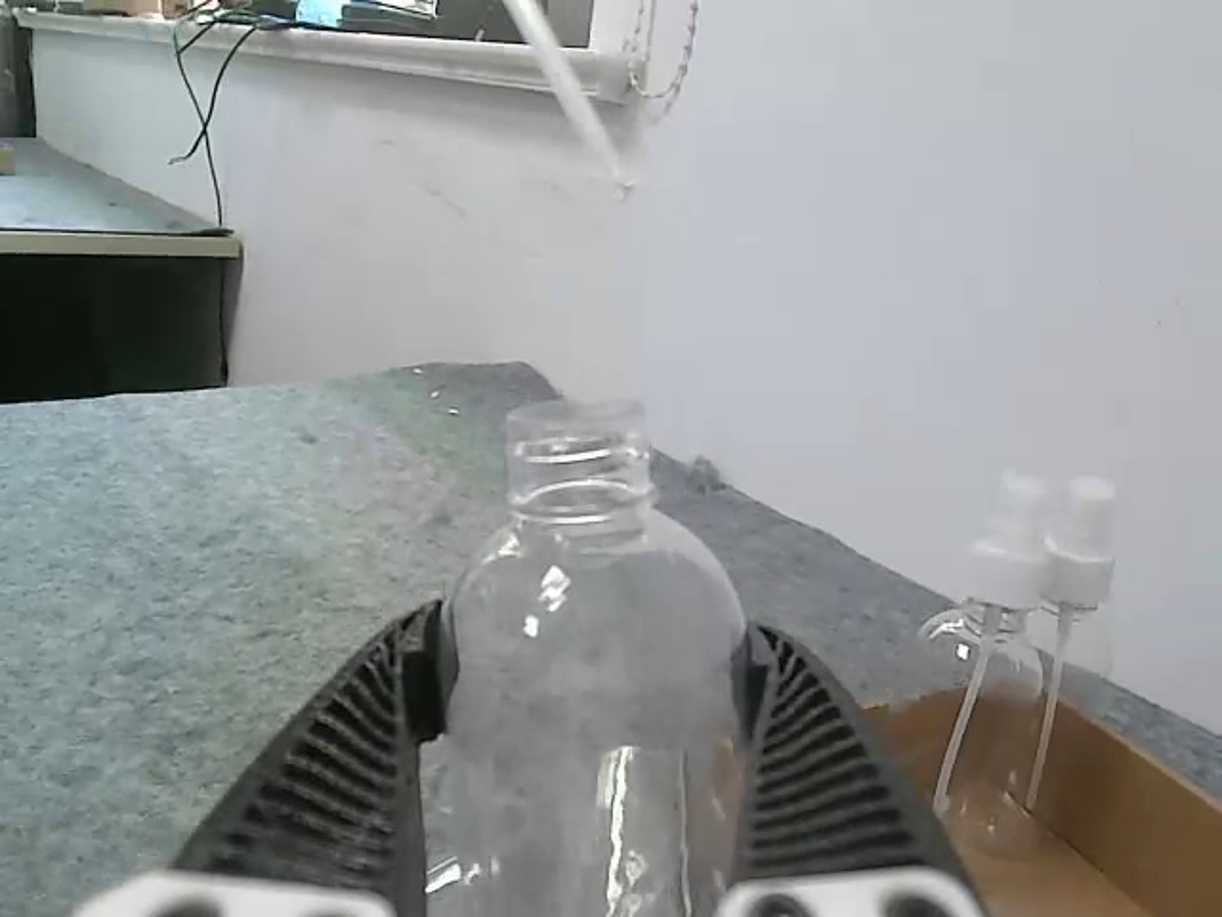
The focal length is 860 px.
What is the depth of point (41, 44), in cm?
178.4
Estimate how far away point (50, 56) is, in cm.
174.6
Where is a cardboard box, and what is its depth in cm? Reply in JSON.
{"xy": [1131, 849], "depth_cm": 32.2}
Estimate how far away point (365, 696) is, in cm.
10.7
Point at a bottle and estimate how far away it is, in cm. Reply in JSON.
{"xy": [596, 629], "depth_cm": 11.3}
